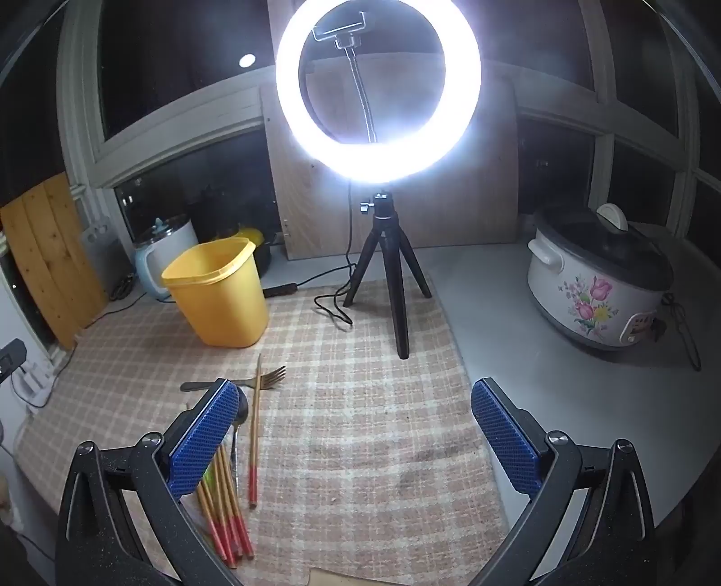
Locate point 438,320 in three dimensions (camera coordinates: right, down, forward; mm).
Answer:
(124, 32, 405)

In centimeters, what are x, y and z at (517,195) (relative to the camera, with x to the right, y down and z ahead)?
(37.1, -23.8, 53.0)

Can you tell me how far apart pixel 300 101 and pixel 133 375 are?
0.512 m

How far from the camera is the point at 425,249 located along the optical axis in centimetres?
59.6

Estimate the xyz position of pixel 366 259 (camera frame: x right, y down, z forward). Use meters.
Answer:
(0.015, -0.055, 0.383)

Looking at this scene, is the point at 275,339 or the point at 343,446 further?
the point at 275,339

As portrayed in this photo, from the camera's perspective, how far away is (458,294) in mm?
453

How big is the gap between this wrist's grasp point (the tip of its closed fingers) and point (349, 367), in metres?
0.233

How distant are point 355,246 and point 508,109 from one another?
0.478 metres

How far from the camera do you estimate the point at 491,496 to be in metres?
0.191

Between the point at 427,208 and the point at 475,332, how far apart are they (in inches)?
11.99

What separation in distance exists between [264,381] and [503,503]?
321 millimetres

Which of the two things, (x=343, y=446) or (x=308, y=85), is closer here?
(x=343, y=446)

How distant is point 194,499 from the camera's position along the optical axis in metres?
0.209

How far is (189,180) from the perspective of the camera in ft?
2.009

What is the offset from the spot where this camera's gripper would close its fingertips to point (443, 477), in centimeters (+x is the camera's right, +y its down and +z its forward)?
(8.4, 13.7, 9.2)

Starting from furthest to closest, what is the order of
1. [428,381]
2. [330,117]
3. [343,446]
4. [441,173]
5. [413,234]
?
[413,234] → [441,173] → [330,117] → [428,381] → [343,446]

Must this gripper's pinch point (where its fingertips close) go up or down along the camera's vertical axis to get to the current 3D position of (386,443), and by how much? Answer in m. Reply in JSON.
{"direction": "down", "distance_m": 0.115}

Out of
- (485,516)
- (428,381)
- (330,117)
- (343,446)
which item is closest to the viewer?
(485,516)

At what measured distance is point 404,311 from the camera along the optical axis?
1.143 ft

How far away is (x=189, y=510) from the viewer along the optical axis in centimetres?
19.6

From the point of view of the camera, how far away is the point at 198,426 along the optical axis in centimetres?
7.3

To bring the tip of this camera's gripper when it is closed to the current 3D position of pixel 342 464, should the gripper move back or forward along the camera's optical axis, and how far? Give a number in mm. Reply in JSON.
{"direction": "forward", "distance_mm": 119}

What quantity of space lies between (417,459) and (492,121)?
2.040ft

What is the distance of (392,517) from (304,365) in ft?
0.749

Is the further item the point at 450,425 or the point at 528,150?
the point at 528,150

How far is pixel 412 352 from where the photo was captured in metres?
0.364
